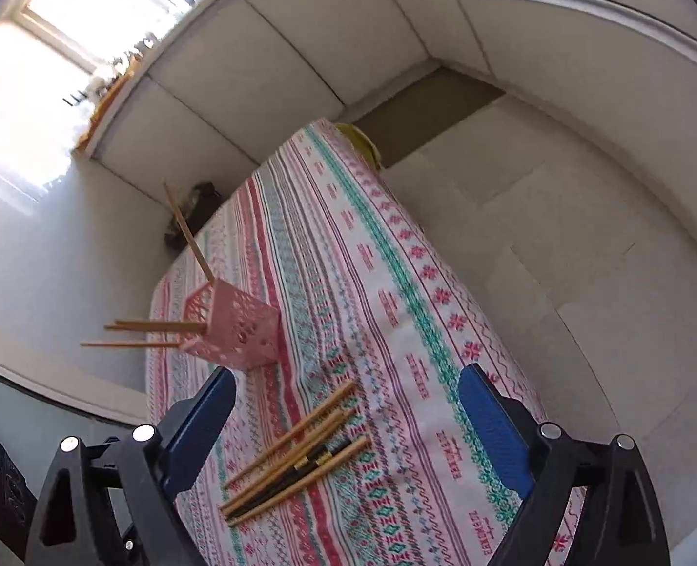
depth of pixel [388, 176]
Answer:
Approx. 847 millimetres
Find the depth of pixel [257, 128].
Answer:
Approx. 968 millimetres
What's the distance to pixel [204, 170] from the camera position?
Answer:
Approx. 1019 millimetres
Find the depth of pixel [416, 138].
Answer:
Approx. 851 millimetres
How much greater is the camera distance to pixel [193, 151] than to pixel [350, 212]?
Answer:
Approx. 569 millimetres
